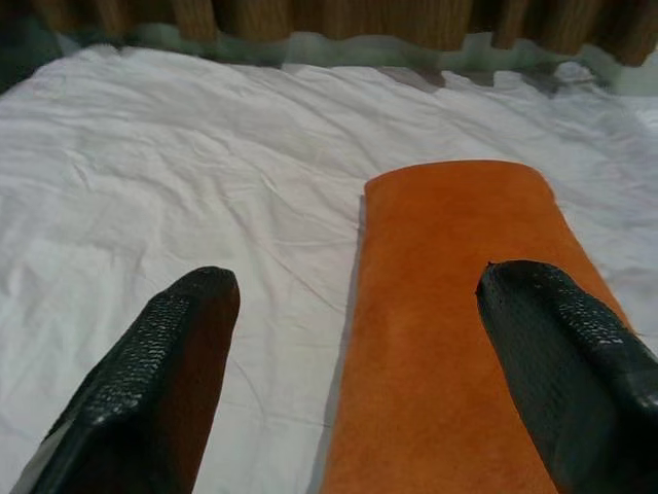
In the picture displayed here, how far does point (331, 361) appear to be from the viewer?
0.396 m

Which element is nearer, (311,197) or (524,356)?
(524,356)

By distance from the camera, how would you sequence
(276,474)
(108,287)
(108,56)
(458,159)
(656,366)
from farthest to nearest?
(108,56), (458,159), (108,287), (276,474), (656,366)

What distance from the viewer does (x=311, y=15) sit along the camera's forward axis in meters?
0.911

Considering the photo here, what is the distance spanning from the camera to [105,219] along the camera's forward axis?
1.769ft

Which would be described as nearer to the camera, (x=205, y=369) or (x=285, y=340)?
(x=205, y=369)

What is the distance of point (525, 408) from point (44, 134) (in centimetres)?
83.2

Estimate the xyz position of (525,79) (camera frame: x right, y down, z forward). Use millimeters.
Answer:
(451, -387, 953)

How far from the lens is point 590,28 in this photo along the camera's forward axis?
2.786 feet

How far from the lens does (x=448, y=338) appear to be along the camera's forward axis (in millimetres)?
290

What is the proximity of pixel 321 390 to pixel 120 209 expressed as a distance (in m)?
0.377

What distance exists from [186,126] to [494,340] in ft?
2.437

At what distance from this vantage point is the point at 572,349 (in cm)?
6.4

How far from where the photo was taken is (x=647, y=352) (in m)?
0.061

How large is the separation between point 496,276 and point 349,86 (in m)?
0.880

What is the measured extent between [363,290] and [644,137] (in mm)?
747

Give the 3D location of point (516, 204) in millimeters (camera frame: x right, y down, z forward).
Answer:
(186, -42, 415)

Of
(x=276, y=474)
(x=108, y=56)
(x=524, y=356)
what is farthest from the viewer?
(x=108, y=56)

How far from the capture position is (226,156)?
66.9cm

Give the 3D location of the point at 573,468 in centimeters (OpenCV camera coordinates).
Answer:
(3.9, 3.6, 6.6)

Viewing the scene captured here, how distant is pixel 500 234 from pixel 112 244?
442mm

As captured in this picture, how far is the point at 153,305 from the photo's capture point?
0.247ft

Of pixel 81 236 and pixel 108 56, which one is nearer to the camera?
pixel 81 236
